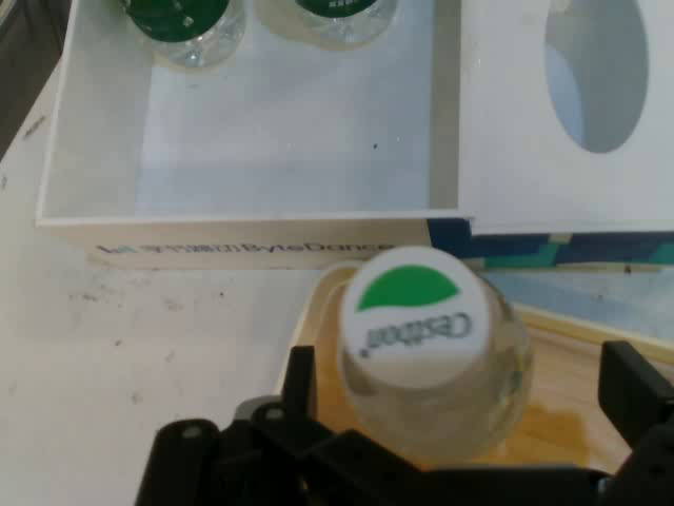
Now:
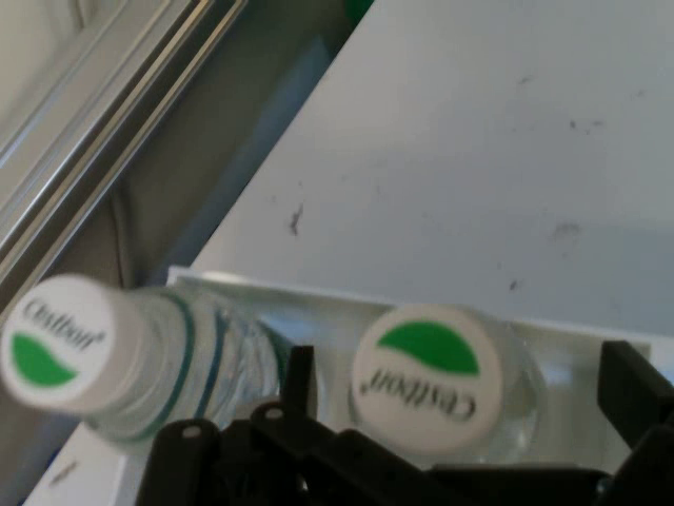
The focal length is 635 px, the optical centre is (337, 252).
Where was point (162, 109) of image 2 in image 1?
out of view
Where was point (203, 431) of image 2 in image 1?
on the gripper
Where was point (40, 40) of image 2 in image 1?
out of view
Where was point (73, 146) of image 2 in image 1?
out of view
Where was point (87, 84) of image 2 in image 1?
out of view
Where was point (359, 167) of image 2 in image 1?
out of view
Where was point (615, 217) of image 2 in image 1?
out of view
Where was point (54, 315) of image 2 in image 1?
out of view
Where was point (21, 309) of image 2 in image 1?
out of view
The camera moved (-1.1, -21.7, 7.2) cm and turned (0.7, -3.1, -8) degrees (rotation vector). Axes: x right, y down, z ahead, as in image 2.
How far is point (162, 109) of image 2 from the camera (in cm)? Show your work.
Same point in image 1: out of view, so can't triangulate
Depth by eye ~ 46.8 cm
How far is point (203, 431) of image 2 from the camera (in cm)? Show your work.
Same point in image 1: it moves with the camera, so can't triangulate
Depth by eye ~ 12.2 cm
